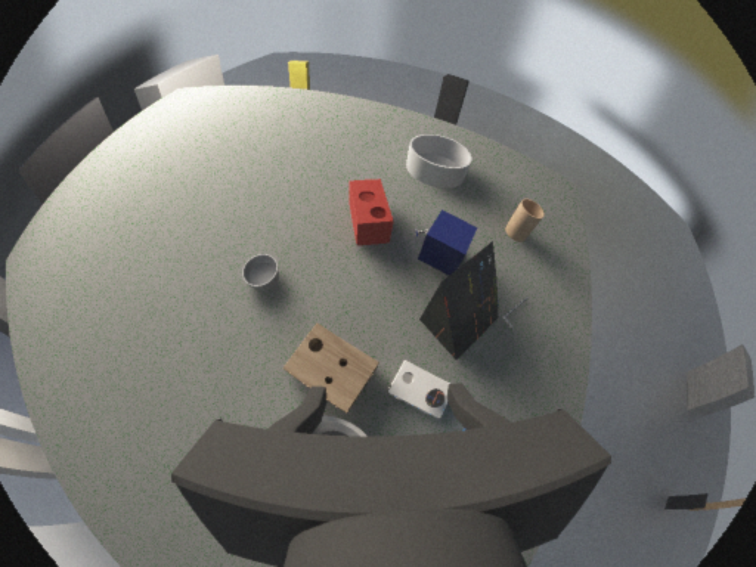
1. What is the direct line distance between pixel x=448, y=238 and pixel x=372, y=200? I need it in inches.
4.4 inches
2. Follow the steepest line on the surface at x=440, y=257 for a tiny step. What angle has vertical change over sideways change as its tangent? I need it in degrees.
90 degrees
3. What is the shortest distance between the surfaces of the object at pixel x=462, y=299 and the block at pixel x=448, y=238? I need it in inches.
0.6 inches
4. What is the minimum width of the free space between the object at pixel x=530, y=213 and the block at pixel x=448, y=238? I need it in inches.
3.7 inches
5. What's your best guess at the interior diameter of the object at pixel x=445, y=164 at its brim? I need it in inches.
4.1 inches
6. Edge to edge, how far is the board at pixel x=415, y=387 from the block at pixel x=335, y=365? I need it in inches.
0.8 inches
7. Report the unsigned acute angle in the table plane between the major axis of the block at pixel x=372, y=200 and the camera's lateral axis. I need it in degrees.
79 degrees
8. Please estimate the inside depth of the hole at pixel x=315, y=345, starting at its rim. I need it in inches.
0.7 inches
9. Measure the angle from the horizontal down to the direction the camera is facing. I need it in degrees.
60 degrees
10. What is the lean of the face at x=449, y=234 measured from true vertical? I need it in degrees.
90 degrees
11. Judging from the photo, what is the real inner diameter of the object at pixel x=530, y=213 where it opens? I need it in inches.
1.5 inches
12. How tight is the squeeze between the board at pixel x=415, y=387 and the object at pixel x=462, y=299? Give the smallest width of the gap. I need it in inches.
1.2 inches
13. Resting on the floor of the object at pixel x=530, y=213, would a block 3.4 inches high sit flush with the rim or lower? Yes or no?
no
